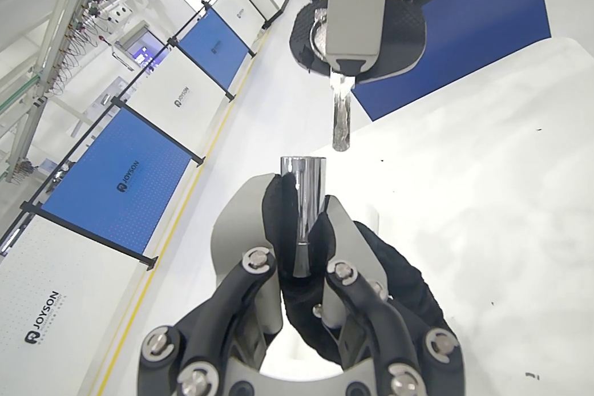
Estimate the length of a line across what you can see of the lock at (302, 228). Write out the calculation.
Physical size ≈ 4.8 cm
Edges: (302, 156), (302, 273)
Size in the image = 273 - 156 = 117 px
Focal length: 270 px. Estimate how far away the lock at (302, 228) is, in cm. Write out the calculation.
Distance = focal length × physical size / size in the image = 270 × 4.8 / 117 = 11.1 cm
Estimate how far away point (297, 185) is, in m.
0.109
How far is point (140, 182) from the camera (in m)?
2.981
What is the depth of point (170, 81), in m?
3.605
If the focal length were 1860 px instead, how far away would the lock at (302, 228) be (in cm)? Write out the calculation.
Distance = focal length × physical size / size in the image = 1860 × 4.8 / 117 = 76.3 cm
